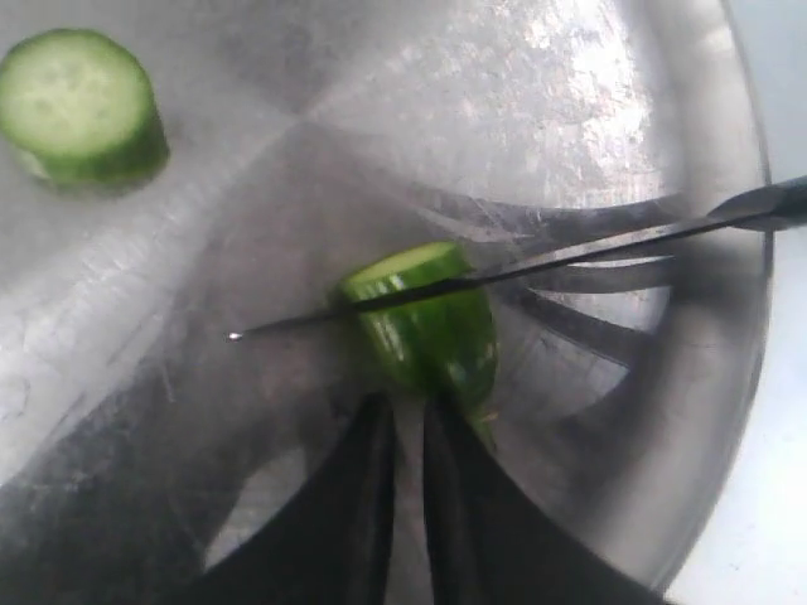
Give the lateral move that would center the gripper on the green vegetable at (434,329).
Right 0.5cm.

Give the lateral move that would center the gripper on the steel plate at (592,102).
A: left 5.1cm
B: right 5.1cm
B: right 5.1cm

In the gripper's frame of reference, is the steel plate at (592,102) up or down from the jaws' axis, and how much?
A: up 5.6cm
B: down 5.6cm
A: up 5.6cm

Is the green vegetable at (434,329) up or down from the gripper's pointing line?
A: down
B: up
B: up

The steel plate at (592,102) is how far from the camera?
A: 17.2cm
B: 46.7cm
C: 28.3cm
A: 17.2cm

